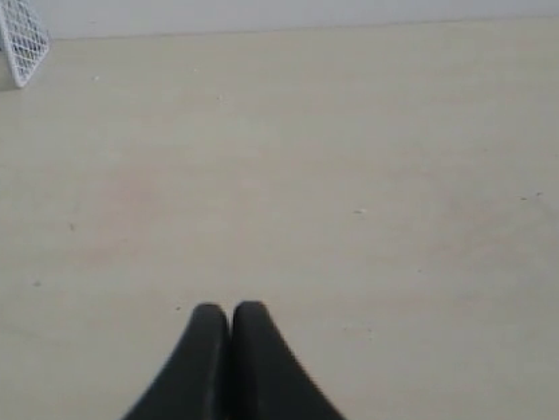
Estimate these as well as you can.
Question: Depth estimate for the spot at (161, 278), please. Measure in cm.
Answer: 38.5

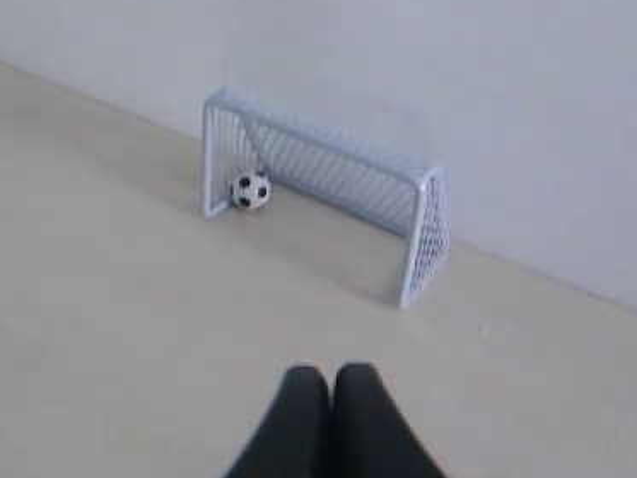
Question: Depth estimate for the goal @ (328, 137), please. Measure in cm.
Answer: 62.2

